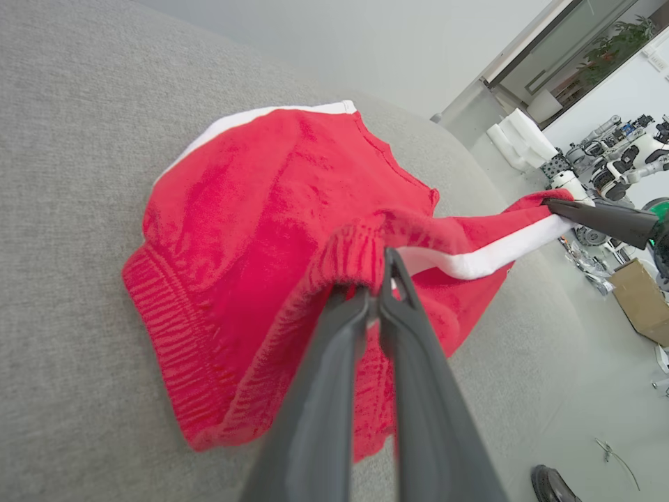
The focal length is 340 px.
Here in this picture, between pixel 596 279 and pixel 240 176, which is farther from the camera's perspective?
pixel 596 279

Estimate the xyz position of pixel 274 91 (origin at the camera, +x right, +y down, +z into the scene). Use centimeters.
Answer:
(-5.6, -14.9, 31.7)

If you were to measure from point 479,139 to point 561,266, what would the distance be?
3.441ft

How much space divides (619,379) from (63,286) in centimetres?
214.4

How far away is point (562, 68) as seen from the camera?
12.141 feet

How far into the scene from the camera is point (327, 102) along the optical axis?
376 mm

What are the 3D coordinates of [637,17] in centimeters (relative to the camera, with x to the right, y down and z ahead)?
(328.9, -254.0, 322.4)

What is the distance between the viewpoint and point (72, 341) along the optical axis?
0.447 feet

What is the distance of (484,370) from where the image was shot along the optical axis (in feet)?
0.942

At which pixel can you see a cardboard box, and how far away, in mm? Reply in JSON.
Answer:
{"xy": [644, 307], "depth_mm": 1999}

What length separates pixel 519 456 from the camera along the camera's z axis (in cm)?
27.3

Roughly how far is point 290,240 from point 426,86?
980mm

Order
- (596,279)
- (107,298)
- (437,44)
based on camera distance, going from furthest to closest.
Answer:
(596,279), (437,44), (107,298)

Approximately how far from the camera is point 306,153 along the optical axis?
27.5cm

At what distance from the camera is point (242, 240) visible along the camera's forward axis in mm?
193

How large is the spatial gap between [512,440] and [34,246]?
1.118 feet

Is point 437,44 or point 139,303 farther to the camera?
point 437,44

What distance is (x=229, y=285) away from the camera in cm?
17.6
